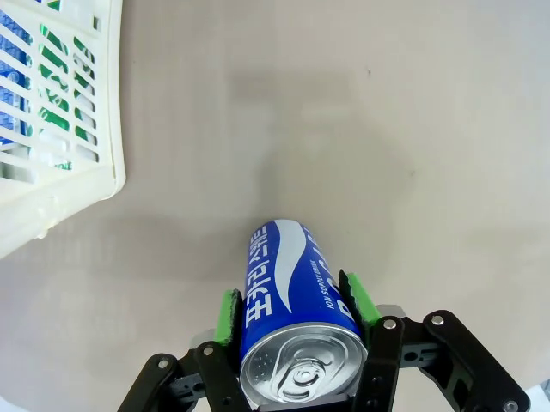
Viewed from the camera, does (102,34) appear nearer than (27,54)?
No

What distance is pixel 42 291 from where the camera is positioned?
9.64 inches

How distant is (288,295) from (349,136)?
5.33 inches

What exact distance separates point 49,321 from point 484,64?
1.573 ft

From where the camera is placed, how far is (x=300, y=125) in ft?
0.689

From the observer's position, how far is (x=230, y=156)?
21.5 centimetres

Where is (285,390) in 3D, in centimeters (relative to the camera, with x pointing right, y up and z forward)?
(0.4, -6.6, 10.2)

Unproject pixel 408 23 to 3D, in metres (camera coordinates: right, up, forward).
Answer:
(0.100, 0.141, 0.188)

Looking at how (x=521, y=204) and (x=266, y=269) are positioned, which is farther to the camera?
(x=521, y=204)

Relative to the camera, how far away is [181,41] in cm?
19.1

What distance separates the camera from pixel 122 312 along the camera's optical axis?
0.822ft

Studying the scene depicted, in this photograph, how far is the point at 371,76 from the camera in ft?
0.658

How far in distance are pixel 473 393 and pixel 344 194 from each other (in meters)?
0.171

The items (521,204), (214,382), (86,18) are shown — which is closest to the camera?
(214,382)

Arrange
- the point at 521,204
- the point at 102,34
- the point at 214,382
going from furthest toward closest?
1. the point at 521,204
2. the point at 102,34
3. the point at 214,382

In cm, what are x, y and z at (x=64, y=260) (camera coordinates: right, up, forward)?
(-19.1, -4.4, 23.6)

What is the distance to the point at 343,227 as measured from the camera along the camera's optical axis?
232mm

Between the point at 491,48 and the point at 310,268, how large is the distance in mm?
238

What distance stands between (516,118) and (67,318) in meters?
0.467

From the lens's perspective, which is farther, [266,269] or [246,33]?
[246,33]

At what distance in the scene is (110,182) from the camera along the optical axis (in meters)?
0.200

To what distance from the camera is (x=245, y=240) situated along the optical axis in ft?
0.763

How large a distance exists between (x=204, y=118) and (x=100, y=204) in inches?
4.31
